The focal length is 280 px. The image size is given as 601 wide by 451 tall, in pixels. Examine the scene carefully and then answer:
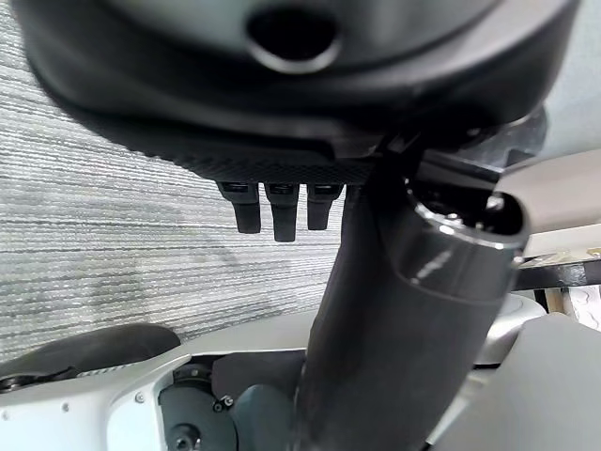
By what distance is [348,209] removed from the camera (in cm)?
8.2

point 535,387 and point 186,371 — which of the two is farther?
point 186,371

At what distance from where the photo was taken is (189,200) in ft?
0.943

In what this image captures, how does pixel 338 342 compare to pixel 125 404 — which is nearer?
pixel 338 342

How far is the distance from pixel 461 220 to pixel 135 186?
10.94 inches

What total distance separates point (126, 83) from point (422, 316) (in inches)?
2.57

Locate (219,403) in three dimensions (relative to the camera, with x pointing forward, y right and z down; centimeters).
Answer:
(11.5, -3.8, 6.7)

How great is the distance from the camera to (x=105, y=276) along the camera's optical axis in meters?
0.230

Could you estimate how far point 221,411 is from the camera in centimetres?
11.4

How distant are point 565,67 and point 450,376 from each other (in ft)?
1.950

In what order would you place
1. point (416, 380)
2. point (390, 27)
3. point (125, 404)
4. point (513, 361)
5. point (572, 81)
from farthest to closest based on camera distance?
point (572, 81), point (125, 404), point (513, 361), point (416, 380), point (390, 27)

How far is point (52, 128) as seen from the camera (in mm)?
221

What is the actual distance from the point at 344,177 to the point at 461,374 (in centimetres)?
5.3

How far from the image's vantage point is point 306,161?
2.55 inches

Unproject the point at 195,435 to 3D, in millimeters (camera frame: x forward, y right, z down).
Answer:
(116, -48, 80)

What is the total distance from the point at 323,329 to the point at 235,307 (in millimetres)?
253

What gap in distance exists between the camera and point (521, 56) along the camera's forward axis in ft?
0.135

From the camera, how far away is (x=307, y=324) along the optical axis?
12.4 cm

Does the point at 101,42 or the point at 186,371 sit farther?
the point at 186,371

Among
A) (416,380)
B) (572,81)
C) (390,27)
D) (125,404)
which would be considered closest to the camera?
(390,27)

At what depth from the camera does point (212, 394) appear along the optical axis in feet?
0.382

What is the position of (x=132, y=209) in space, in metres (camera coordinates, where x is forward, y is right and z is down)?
(0.251, -0.160, -0.025)

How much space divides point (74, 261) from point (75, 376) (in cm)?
8.8
